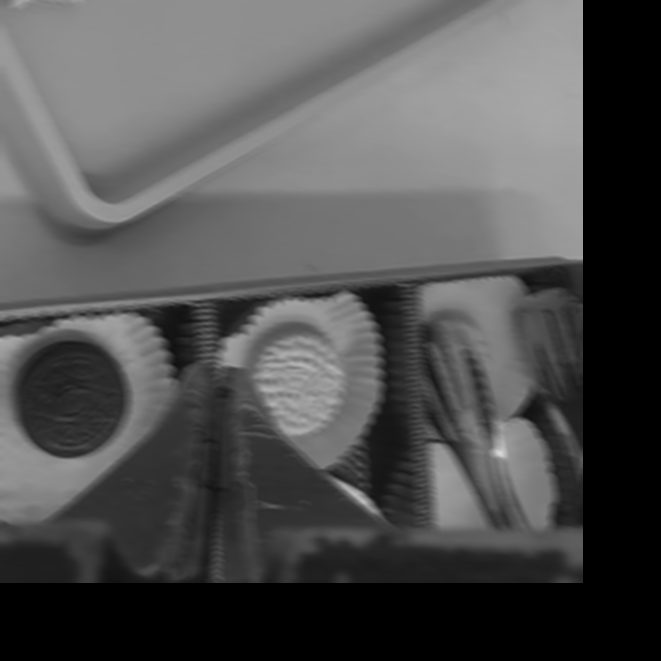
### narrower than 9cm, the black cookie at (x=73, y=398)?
Yes

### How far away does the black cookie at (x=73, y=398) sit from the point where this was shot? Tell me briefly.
The black cookie at (x=73, y=398) is at a depth of 32.1cm.

